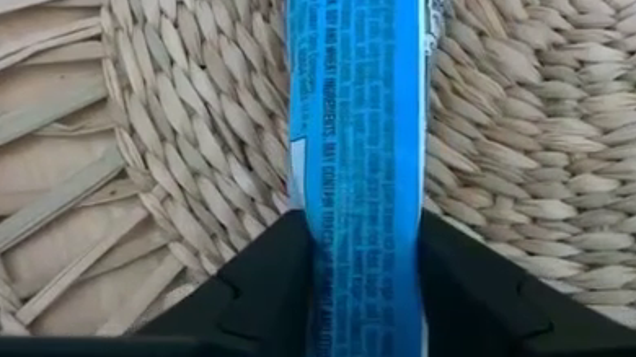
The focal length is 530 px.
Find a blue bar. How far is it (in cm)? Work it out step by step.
Location: (356, 119)
Opposite edges: (290, 162), (425, 157)
Apparent size = √((425 − 290)² + (162 − 157)²) = 135 px
Physical size ≈ 2.5 cm
Distance from the camera = focal length × physical size ÷ apparent size = 530 × 2.5 ÷ 135 = 9.8 cm
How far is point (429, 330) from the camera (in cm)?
9.2
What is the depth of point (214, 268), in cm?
11.6
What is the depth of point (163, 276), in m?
0.115
